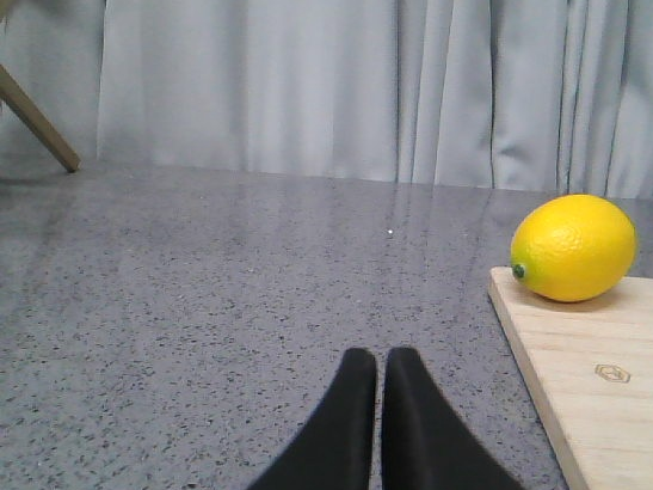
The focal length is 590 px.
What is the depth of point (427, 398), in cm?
9.1
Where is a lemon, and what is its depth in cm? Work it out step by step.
Pixel: (574, 246)
Edge pixels: (522, 221), (624, 273)
Apparent size = sqrt((624 - 522)^2 + (273 - 221)^2) = 114 px
True size: about 7.0 cm
Distance from the camera = focal length * true size / apparent size = 590 * 7.0 / 114 = 36.2 cm
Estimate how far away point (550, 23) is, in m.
0.682
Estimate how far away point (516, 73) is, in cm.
71.4
